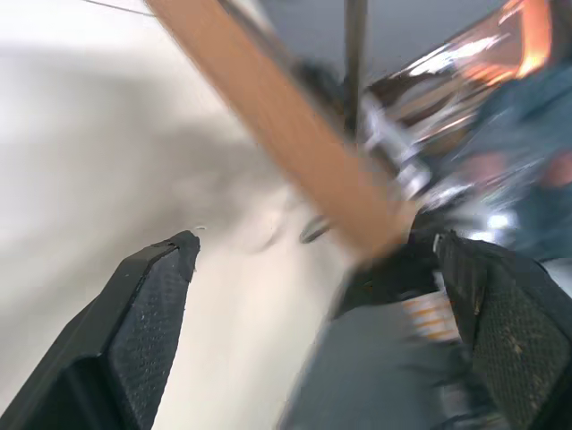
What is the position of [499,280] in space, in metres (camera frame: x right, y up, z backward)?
(0.044, -0.014, -0.072)

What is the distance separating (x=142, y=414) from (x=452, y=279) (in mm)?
78

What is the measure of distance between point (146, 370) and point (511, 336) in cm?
7.1

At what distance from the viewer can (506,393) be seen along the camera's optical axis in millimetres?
68

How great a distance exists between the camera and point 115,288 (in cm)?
6.7

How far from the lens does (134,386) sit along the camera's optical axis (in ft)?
0.207

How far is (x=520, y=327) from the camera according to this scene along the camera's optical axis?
0.065 m

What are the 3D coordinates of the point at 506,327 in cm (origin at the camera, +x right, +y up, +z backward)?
(4.4, -2.2, -6.9)

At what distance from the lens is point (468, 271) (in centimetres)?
8.3

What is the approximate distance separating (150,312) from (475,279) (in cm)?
7.1

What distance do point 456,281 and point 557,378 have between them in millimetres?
33

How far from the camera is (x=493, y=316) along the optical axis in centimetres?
7.3

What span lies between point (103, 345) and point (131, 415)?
0.016m

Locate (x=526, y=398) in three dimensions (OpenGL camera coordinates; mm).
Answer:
(44, -33, -63)

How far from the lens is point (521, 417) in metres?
0.065

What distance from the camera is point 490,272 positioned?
7.4cm

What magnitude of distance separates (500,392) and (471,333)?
14 mm

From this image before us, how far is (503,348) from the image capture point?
0.070 metres
